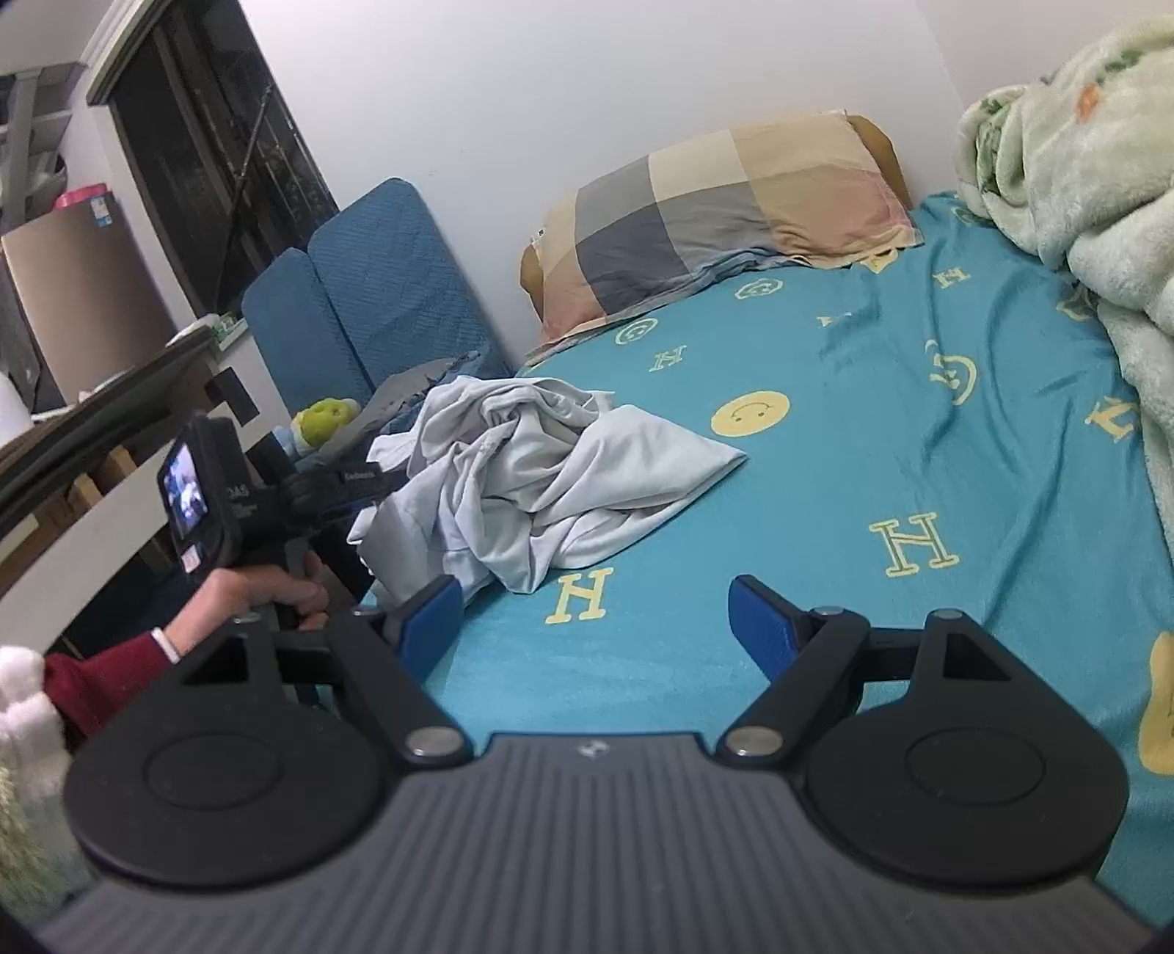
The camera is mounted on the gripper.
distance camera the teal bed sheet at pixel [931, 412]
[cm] About 34.9 centimetres
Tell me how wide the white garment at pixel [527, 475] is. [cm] About 13.9 centimetres
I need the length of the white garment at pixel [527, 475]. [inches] About 8.9 inches
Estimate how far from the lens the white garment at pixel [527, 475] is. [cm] About 36.3 centimetres
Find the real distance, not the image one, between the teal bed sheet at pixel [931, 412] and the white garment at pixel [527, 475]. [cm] About 29.7 centimetres
